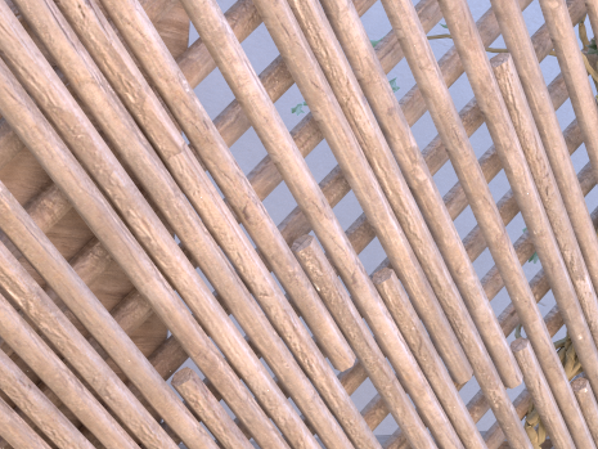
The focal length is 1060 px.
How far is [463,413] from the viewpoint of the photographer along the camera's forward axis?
1.68 m

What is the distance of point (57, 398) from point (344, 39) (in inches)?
22.0

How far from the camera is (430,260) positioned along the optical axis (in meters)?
1.59

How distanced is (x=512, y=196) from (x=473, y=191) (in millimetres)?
158

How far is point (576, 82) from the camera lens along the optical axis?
171 centimetres

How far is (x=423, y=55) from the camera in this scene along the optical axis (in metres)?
1.53

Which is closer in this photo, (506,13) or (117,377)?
(117,377)

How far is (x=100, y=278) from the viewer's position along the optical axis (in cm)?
140

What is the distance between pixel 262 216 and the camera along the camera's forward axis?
55.8 inches

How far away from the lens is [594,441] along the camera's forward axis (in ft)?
6.27

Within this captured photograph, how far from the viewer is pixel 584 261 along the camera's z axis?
1.81 m

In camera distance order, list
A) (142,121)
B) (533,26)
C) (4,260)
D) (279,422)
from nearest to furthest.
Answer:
(4,260) → (142,121) → (279,422) → (533,26)

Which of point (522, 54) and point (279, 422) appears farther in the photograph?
point (522, 54)

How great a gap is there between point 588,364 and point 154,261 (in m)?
0.84

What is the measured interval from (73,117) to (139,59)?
0.11 metres

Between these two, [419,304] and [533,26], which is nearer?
[419,304]

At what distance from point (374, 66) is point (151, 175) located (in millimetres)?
336

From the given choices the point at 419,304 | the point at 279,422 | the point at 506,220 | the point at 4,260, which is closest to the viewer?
the point at 4,260

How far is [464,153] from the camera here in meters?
1.60

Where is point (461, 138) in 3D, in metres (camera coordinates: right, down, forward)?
(0.22, -0.11, 1.59)

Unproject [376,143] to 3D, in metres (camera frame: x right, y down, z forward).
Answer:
(0.10, -0.10, 1.50)

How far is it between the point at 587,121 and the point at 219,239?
66cm

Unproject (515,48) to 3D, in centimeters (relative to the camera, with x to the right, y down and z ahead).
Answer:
(30, -23, 163)
